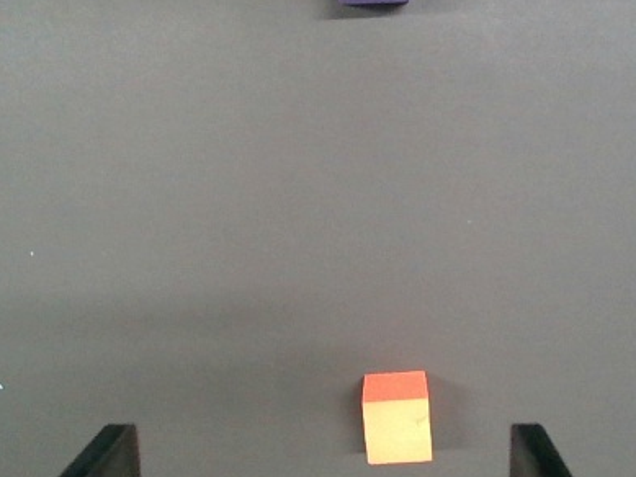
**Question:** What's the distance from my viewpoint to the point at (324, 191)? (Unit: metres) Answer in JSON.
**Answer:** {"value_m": 0.60}

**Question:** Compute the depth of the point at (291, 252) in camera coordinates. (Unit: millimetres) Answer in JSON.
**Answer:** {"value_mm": 620}

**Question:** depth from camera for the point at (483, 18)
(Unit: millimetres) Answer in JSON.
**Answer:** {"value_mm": 557}

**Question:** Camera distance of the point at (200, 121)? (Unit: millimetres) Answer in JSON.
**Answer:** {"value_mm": 602}

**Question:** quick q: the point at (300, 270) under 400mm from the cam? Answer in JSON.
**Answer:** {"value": false}

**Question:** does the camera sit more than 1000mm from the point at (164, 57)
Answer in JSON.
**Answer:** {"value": false}

